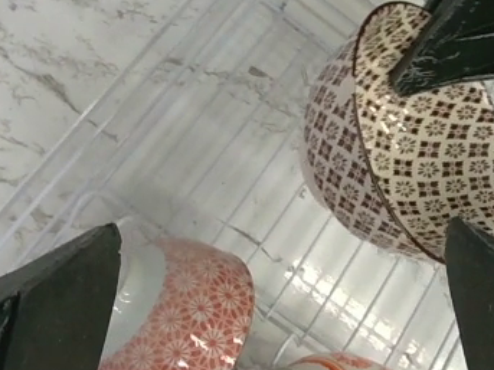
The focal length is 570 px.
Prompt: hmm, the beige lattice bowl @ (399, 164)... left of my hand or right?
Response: Right.

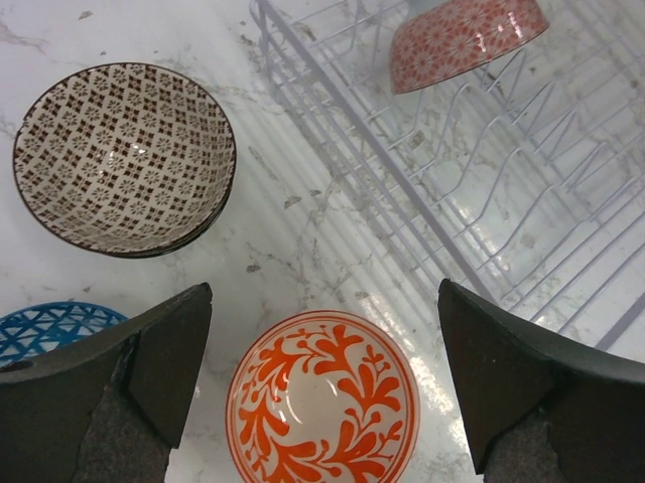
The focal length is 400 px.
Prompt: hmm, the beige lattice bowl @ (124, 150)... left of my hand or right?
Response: Left.

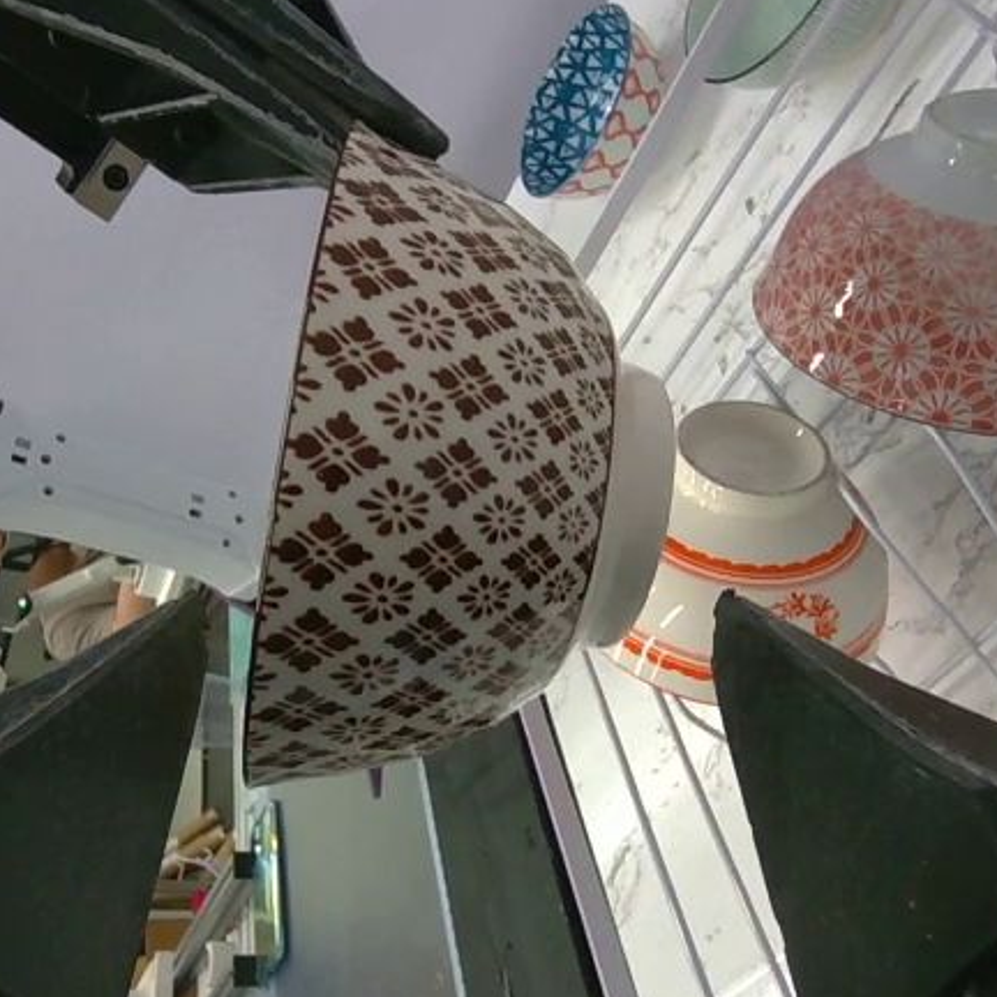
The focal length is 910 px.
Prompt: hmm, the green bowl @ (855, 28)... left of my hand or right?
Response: Right.

